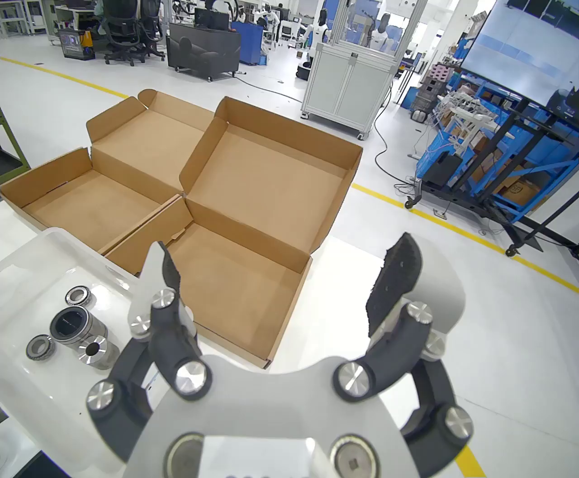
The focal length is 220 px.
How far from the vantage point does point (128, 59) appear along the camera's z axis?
3.079m

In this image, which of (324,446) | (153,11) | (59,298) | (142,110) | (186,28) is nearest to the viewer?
(324,446)

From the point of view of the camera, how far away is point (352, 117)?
267.6 centimetres

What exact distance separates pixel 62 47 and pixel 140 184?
4477 mm

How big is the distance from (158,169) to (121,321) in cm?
34.1

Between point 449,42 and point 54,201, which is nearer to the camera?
point 54,201

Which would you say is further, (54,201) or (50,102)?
(50,102)

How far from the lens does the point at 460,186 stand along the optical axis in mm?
1837

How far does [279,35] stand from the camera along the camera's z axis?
17.911 ft

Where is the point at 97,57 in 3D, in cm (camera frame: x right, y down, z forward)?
(-277.4, -260.0, 297.5)

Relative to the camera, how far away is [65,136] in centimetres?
157.0

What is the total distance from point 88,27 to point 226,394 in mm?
4845

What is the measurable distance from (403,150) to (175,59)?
3423mm

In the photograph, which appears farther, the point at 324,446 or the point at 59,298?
the point at 59,298

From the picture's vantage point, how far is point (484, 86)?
265.0cm

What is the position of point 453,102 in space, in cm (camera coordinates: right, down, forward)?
(155.3, -116.3, 183.5)

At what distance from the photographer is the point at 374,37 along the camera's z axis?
231.0 centimetres

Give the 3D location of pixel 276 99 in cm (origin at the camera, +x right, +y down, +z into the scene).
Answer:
(-9.6, -195.1, 316.6)

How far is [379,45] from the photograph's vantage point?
7.644ft

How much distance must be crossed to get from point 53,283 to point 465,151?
2.792 meters

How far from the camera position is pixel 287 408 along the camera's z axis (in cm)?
5.3

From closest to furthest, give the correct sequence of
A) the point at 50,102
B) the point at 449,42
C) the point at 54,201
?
the point at 54,201
the point at 50,102
the point at 449,42

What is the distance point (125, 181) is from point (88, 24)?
4.255 metres
